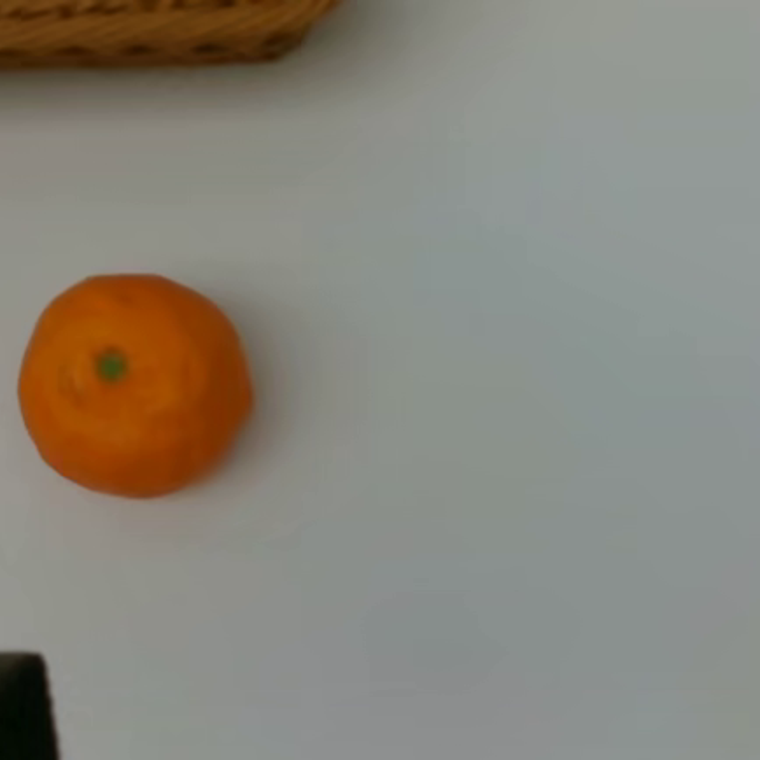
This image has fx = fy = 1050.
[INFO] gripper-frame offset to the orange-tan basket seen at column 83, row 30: 11 cm to the left, then 6 cm up, then 28 cm forward
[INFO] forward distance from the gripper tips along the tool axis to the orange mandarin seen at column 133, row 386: 22 cm
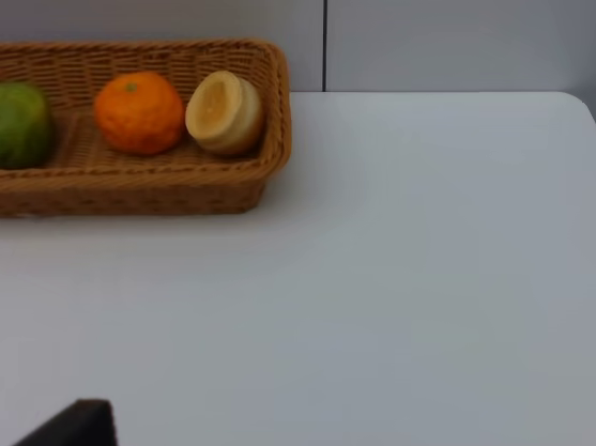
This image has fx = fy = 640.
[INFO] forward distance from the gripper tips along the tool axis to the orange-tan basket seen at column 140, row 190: 39 cm
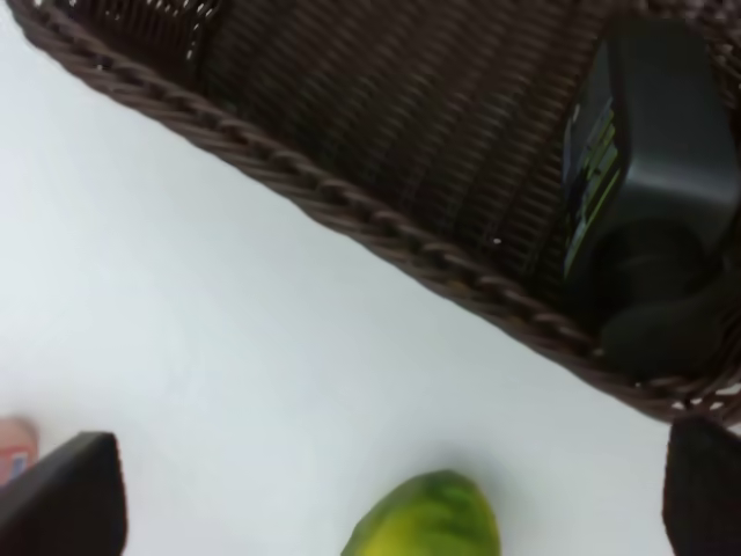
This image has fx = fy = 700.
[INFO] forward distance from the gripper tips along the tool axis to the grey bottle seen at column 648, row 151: 11 cm
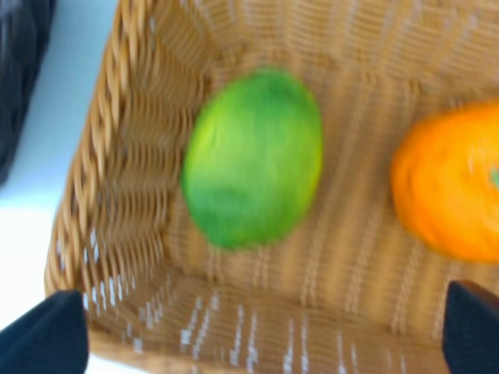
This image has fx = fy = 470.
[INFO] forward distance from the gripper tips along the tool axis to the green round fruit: 8 cm
